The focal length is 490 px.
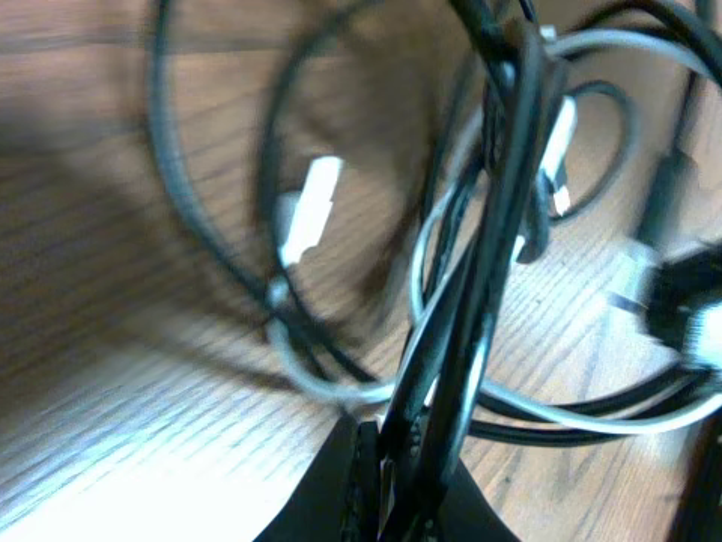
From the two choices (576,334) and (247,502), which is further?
(576,334)

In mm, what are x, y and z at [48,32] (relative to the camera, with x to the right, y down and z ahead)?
(-69, -53, 112)

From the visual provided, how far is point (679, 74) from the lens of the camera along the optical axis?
39.9cm

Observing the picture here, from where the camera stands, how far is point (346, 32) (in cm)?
16.6

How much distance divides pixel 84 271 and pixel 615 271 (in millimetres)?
289

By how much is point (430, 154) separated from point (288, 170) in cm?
6.7

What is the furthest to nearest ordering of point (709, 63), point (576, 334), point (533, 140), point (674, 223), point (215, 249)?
point (674, 223)
point (576, 334)
point (215, 249)
point (709, 63)
point (533, 140)

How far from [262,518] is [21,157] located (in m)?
0.109

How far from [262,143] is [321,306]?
0.052 meters

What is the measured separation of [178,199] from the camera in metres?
0.128

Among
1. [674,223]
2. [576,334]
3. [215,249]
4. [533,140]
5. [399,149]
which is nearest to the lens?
[533,140]

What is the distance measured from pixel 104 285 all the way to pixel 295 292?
0.170 feet

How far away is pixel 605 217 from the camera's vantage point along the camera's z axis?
291mm

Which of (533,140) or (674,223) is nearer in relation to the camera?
(533,140)

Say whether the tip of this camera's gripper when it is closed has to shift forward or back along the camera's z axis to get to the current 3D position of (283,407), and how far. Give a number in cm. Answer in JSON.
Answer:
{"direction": "forward", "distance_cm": 5.0}

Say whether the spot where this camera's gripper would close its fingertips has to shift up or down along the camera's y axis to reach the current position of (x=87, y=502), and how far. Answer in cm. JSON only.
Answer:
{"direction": "down", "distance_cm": 1.8}

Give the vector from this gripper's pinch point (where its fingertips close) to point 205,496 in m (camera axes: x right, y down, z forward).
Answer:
(-0.045, 0.025, 0.034)

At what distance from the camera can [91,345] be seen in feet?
0.375

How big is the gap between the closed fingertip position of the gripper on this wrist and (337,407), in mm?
64

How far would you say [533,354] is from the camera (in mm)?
234

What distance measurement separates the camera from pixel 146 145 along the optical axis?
0.124m

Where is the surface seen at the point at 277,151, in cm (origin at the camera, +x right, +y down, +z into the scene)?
(-2.5, -3.6, 14.7)

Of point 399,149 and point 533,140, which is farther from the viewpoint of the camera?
point 399,149

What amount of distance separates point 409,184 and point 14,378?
0.431ft

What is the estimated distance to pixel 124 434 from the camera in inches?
4.64

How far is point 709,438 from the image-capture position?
407 mm

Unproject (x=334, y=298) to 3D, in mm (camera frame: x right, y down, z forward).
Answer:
(-8, 9, 159)
